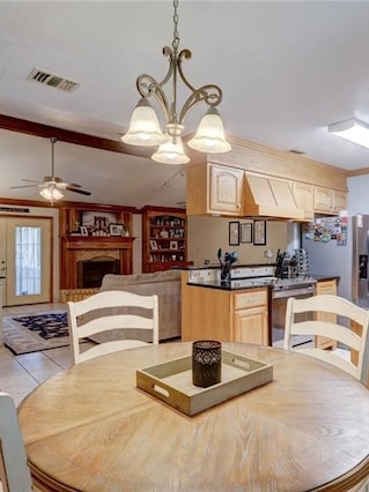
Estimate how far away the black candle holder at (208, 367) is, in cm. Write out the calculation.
Edges: (206, 340), (206, 388)
Actual size ≈ 16.0 cm
Apparent size = 388 − 340 = 48 px
Focal length ≈ 360 px
Depth = focal length × actual size ÷ apparent size = 360 × 16.0 ÷ 48 = 120.0 cm
